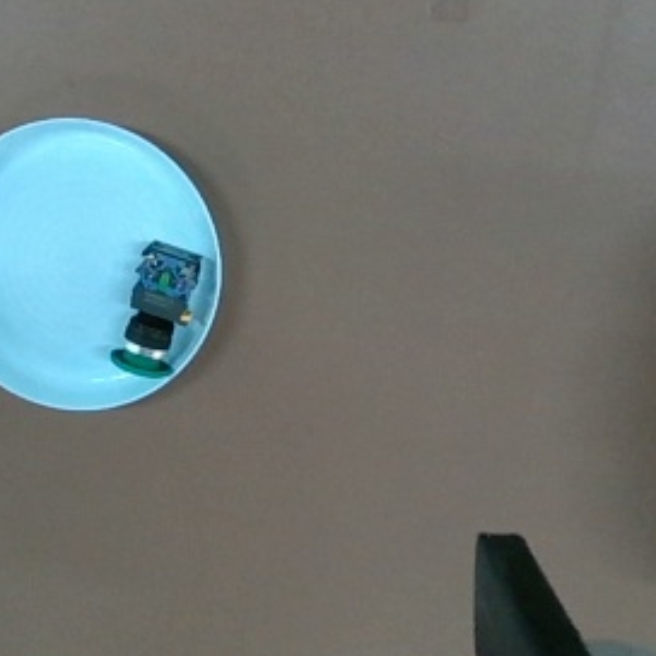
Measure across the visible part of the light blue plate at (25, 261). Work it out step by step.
True size ≈ 18.4 cm
Opposite edges: (75, 119), (75, 411)
Size in pixels = 411 - 119 = 292 px
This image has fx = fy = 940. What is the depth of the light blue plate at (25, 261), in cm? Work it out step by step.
Depth = focal length · true size / size in pixels = 940 · 18.4 / 292 = 59.2 cm
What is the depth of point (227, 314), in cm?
59.1
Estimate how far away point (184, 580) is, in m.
0.619
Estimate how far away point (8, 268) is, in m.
0.599
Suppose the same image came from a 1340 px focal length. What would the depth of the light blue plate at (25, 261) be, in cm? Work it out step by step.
Depth = focal length · true size / size in pixels = 1340 · 18.4 / 292 = 84.4 cm
